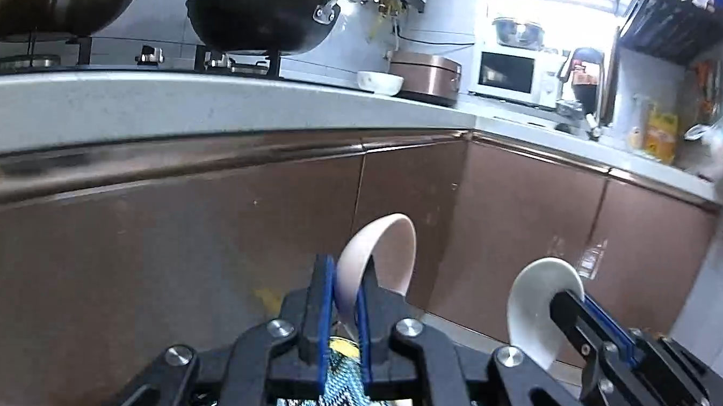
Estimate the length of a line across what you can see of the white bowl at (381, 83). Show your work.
Actual size ~ 17.1 cm
Opposite edges: (357, 79), (401, 86)
Size in pixels = sqrt((401 - 357)**2 + (86 - 79)**2) = 45 px
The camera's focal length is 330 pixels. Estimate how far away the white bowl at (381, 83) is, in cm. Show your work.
Distance from the camera = focal length * actual size / size in pixels = 330 * 17.1 / 45 = 125.4 cm
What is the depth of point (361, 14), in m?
1.28
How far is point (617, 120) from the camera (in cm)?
106.1
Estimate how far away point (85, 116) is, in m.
0.16
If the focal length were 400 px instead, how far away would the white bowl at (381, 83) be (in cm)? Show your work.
Distance from the camera = focal length * actual size / size in pixels = 400 * 17.1 / 45 = 152.0 cm
